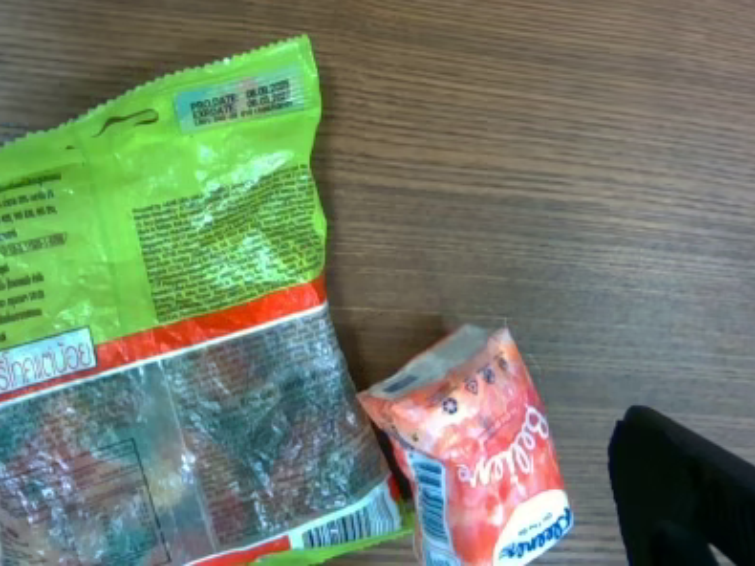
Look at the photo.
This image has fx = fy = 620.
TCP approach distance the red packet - 70 mm.
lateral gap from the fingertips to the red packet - Right by 47 mm.
